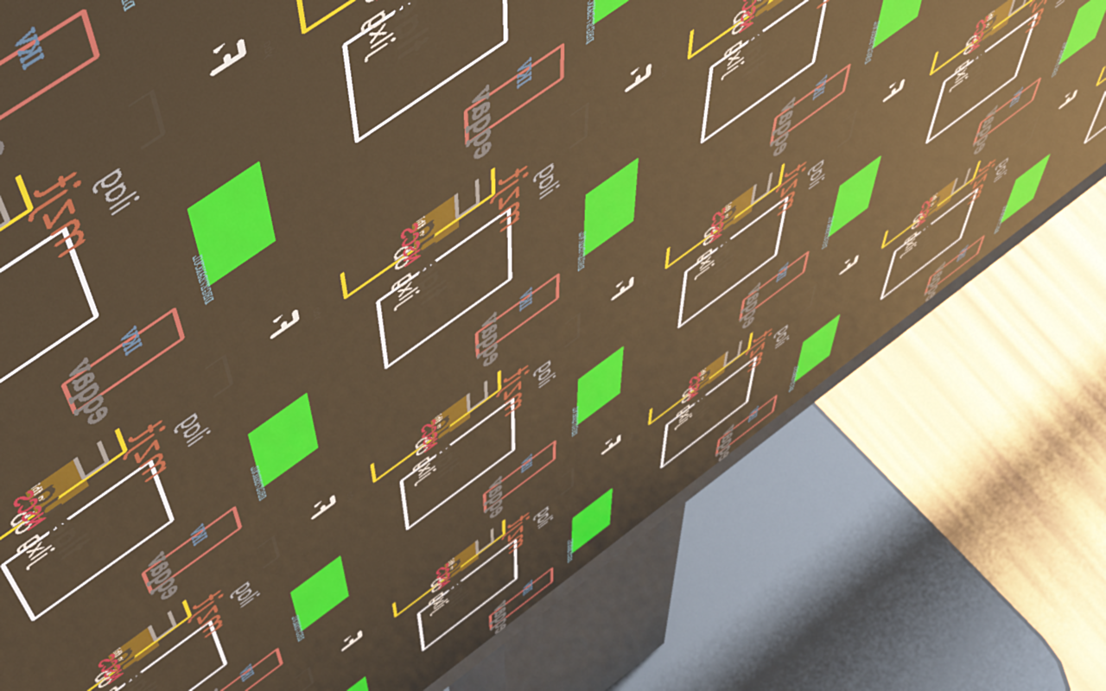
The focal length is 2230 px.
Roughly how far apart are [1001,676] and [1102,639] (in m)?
0.04

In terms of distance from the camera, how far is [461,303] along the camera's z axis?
1.081 feet

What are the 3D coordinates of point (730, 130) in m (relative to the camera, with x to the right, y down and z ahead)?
(0.028, -0.034, 0.351)

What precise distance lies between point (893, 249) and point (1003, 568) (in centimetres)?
20.6

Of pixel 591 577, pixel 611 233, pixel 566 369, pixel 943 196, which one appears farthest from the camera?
pixel 591 577

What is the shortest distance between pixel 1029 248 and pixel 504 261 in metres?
0.39

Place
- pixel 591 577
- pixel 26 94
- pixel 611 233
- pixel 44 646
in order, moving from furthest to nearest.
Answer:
pixel 591 577 → pixel 611 233 → pixel 44 646 → pixel 26 94

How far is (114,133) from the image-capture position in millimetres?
237

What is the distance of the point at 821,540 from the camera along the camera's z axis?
626 mm

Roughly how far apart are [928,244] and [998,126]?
36 millimetres

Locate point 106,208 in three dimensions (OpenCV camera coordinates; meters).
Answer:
(-0.049, -0.015, 0.246)

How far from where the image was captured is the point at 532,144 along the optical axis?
0.31 meters

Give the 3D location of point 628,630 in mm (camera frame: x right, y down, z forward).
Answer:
(20, 74, 576)

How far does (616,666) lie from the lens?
0.59 m

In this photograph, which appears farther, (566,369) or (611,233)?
(566,369)

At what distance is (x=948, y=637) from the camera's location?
24.15 inches

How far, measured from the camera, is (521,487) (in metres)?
0.41

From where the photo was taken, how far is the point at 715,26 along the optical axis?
1.046 ft

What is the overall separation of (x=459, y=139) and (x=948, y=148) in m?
0.17

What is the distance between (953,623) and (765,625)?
52 millimetres

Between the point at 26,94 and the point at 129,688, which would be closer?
the point at 26,94

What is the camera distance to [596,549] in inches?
18.41

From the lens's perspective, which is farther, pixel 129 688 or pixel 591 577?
pixel 591 577
